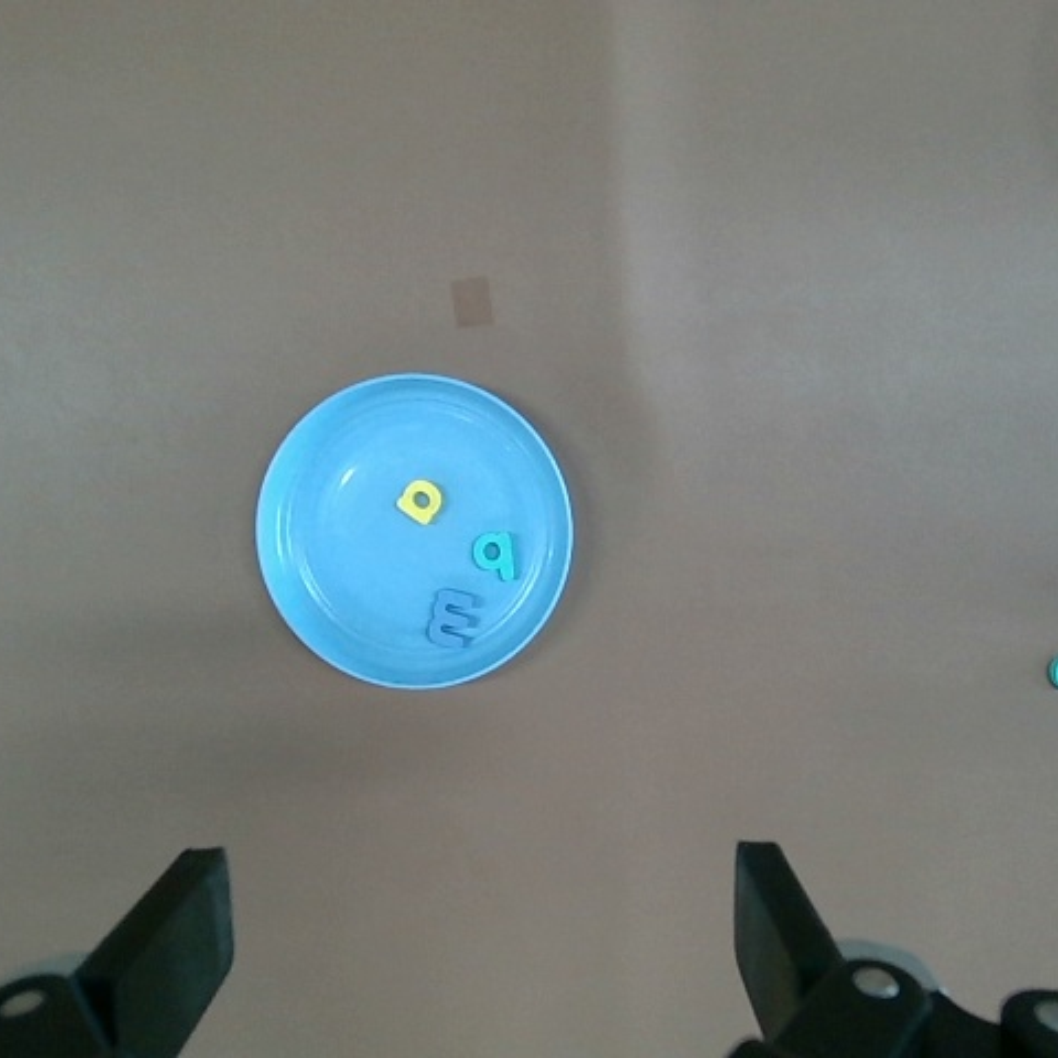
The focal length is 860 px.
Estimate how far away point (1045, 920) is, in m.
0.583
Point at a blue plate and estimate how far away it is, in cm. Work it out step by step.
Position in the image: (413, 527)
Opposite edges: (303, 419), (525, 642)
Size in pixels = √((525 - 303)² + (642 - 419)²) = 315 px
Physical size ≈ 19.6 cm
Depth = focal length · physical size / size in pixels = 860 · 19.6 / 315 = 53.5 cm
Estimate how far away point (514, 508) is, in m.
0.551
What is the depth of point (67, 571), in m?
0.561
